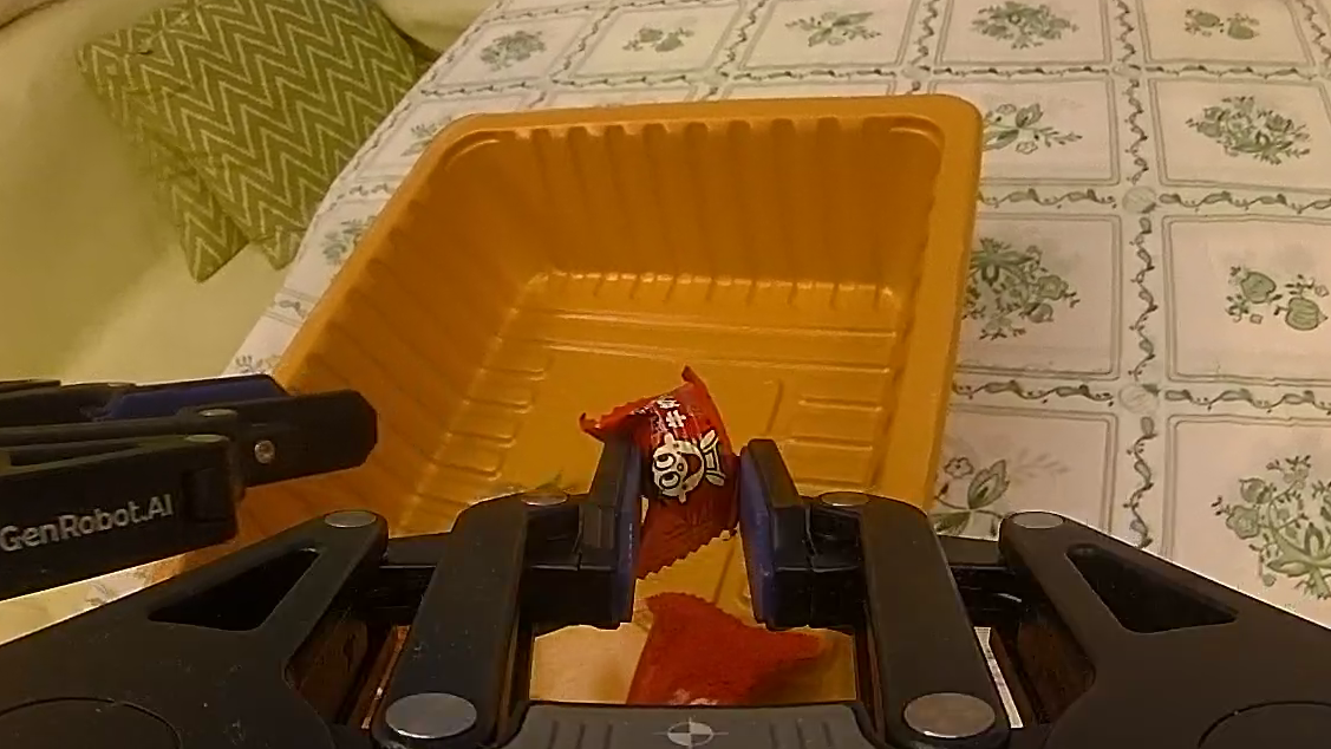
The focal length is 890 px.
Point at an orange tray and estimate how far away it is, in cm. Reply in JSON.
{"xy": [556, 260], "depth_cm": 36.9}
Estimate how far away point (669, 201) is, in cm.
33.4
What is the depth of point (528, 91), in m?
0.488
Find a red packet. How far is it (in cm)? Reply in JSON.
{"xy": [680, 442], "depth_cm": 14.1}
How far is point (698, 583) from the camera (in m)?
0.251
